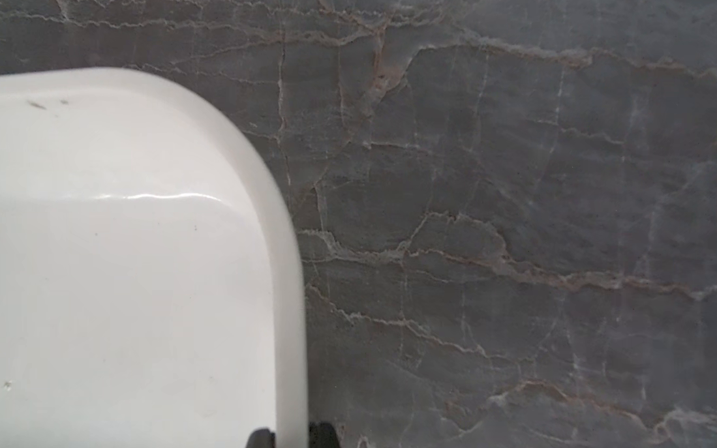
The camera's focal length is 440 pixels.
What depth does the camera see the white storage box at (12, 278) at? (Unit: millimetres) 155 mm
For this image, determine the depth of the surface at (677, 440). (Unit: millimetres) 156 mm
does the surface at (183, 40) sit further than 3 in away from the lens Yes
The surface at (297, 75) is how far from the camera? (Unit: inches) 7 in
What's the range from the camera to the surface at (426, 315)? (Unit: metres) 0.16 m
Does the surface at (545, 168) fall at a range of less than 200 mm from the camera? Yes
